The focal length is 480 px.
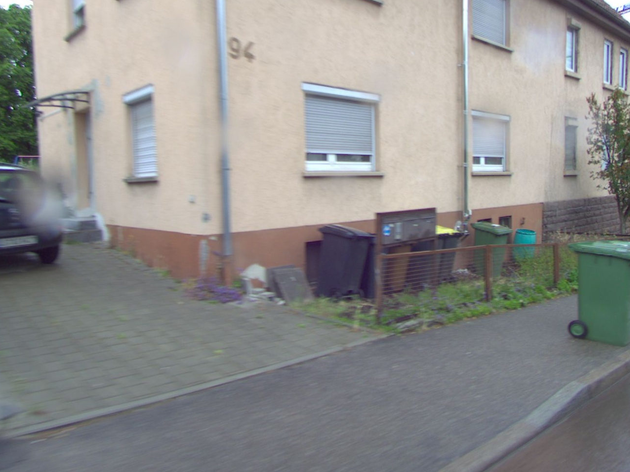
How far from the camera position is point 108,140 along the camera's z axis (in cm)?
842

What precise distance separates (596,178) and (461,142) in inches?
318

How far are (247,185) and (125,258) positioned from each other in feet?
8.29

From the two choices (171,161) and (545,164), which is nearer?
(171,161)

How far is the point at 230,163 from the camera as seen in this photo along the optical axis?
6.17m

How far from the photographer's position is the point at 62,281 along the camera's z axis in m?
6.24

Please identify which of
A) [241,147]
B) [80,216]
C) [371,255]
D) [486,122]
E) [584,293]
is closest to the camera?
[584,293]

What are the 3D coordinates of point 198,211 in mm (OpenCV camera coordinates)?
(-1532, -305, 6286)

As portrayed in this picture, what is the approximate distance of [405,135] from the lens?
8929 millimetres

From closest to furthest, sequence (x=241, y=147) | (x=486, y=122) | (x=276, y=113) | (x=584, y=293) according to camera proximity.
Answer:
(x=584, y=293) → (x=241, y=147) → (x=276, y=113) → (x=486, y=122)

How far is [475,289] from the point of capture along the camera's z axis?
7.69 m

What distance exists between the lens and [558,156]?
13667 mm

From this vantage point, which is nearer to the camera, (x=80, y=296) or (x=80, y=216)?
(x=80, y=296)

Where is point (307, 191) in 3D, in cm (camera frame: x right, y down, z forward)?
(-12, -65, 732)

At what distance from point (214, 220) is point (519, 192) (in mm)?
8758

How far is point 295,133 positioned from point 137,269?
120 inches

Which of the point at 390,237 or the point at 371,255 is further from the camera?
the point at 371,255

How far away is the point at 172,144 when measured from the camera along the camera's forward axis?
21.8 ft

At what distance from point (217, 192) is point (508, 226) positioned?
6523mm

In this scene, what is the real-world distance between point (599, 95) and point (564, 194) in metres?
3.97

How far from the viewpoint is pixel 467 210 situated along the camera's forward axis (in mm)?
10172

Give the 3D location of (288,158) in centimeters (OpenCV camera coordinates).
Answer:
(-40, -109, 702)

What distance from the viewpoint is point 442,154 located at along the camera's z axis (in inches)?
385
